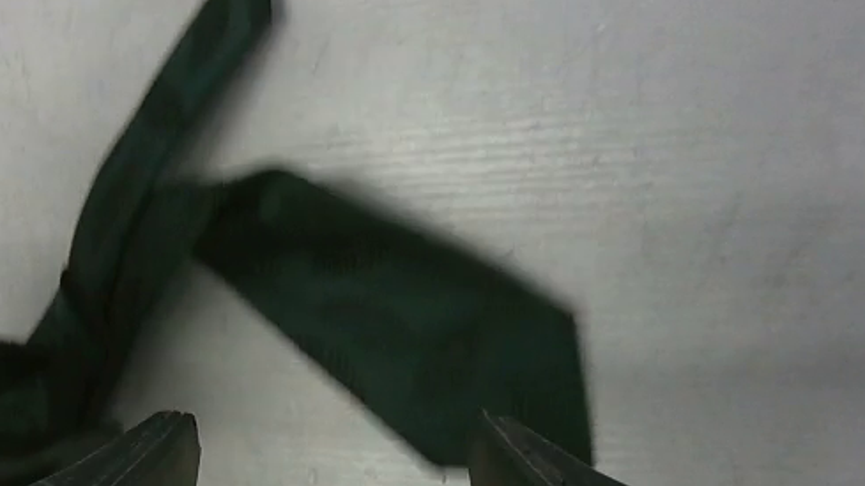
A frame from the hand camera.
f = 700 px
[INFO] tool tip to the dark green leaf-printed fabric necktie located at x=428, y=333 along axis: 76 mm
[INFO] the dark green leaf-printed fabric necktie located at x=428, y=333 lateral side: right
